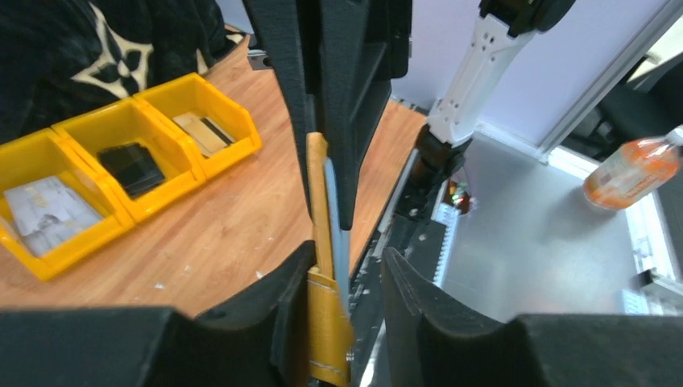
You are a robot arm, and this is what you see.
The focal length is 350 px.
Input: Robot, is the yellow leaf under 0.09 m from your finger tips?
Output: yes
Input: Is the thin grey sheet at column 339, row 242 less than 0.05 m away from the gripper tips or not?
Output: yes
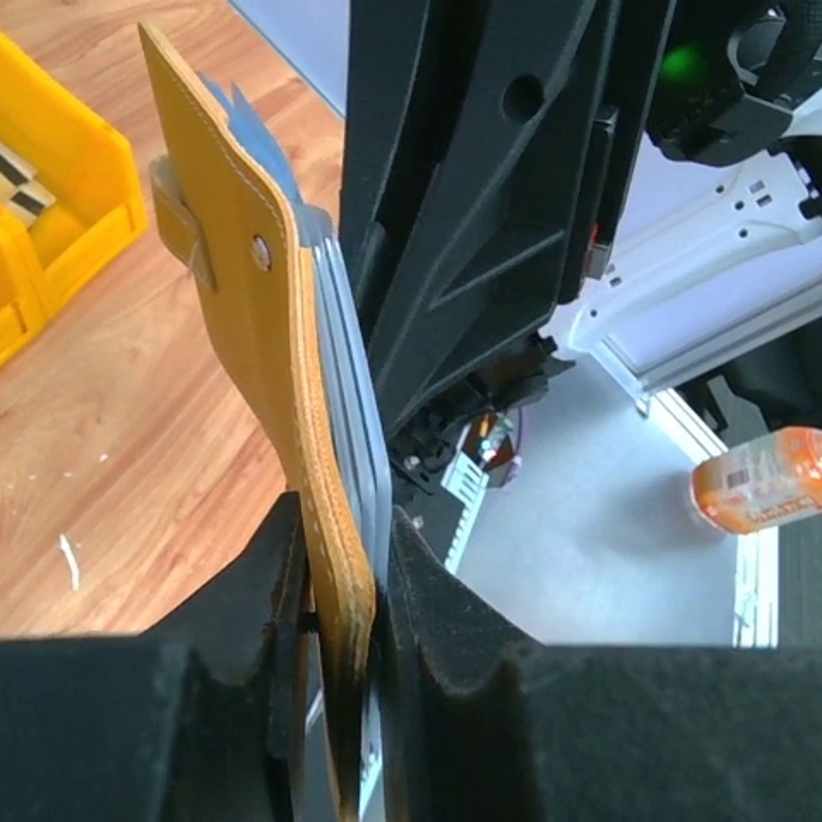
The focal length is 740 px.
Input: Robot, is the card holder at column 254, row 341 under 0.02 m from your finger tips?
Output: no
